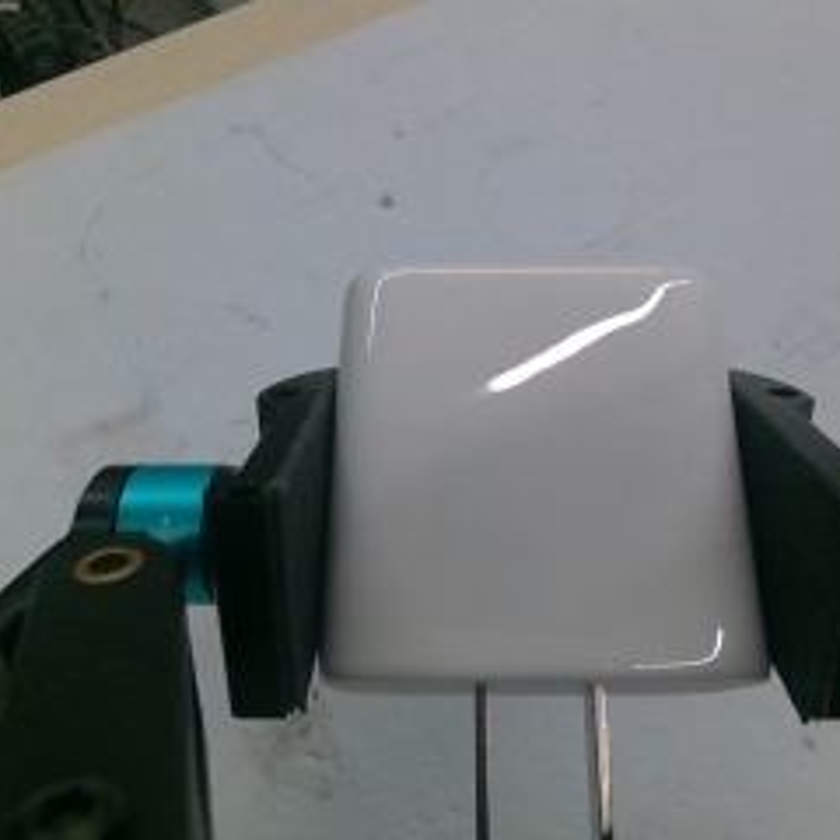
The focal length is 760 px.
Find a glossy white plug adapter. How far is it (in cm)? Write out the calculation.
Pixel: (544, 551)
Edges: (337, 479), (740, 479)
Span in the image = 740 − 337 = 403 px
Physical span ≈ 4.7 cm
Distance = focal length × physical span / span in the image = 760 × 4.7 / 403 = 8.9 cm
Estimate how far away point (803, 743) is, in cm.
15.6
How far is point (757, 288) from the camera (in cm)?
21.4
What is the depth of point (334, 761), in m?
0.162
